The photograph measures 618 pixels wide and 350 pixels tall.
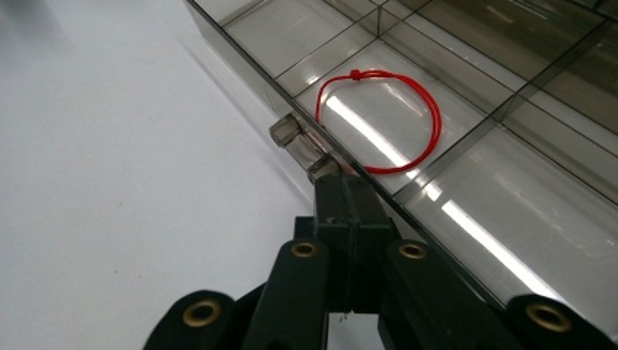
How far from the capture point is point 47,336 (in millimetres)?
120

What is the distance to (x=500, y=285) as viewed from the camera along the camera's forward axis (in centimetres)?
10.6

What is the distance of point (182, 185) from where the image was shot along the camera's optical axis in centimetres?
14.1

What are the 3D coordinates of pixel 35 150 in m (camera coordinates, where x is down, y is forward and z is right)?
(-0.013, 0.163, -0.141)

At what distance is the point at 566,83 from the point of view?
0.127m

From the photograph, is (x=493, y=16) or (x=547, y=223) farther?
(x=493, y=16)

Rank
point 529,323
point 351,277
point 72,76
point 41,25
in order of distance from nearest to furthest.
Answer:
point 529,323, point 351,277, point 72,76, point 41,25

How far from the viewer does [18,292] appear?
0.130m

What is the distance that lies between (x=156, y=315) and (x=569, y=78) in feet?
0.610

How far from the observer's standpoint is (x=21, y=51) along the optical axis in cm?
20.4

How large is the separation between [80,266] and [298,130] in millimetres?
108

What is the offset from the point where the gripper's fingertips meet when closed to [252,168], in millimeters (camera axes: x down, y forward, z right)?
(-12, 27, -33)

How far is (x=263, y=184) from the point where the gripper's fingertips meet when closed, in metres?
0.036

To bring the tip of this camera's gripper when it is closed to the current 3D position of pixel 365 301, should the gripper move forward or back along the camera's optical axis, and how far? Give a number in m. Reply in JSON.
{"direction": "back", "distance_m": 0.038}

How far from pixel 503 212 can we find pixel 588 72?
6.5 cm

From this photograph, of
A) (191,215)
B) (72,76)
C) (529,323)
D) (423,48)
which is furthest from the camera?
(72,76)

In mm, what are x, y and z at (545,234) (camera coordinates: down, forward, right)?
(20, 111, 84)

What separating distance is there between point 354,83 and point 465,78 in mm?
50

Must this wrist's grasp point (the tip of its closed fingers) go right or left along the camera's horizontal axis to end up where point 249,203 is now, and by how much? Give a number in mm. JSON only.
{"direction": "left", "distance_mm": 33}

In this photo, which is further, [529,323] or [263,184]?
[263,184]

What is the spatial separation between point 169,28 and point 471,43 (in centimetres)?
17.0

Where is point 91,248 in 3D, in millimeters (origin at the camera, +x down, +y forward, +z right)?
(31, 134, -92)

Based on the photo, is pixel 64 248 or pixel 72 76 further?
pixel 72 76

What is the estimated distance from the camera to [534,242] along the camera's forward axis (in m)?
0.110

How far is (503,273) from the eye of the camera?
0.351ft

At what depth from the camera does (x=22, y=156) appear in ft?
0.534

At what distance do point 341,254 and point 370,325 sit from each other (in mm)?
37
